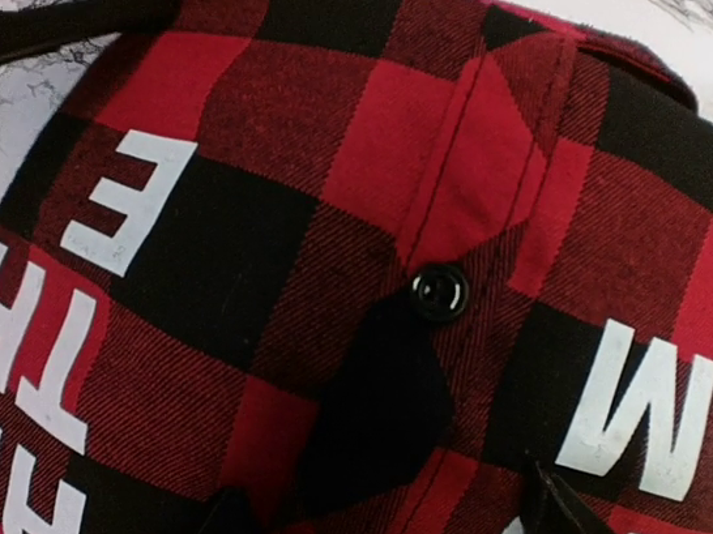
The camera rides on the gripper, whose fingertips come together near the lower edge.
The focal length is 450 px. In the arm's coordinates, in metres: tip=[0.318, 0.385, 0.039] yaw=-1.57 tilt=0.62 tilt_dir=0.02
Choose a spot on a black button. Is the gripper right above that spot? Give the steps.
Black button: pixel (439, 291)
Spot straight below the gripper: (383, 511)
Gap right in the picture ≈ 0.012 m
Gap up in the picture ≈ 0.048 m
Picture right, in the arm's axes = (cos(yaw), sin(yaw)) = (cos(-1.57), sin(-1.57)) = (0.001, -1.000)
Picture up, in the arm's axes = (-sin(yaw), cos(yaw)) = (1.000, 0.001)
Move = gap right × picture right + gap up × picture up = 0.012 × (0.001, -1.000) + 0.048 × (1.000, 0.001) = (0.048, -0.012) m
New position = tip + move = (0.318, 0.385) + (0.048, -0.012) = (0.366, 0.373) m
Distance to move = √(0.048² + (-0.012)²) = 0.049 m
Lined up (within 0.02 m)? 0.049 ≥ 0.02, so no
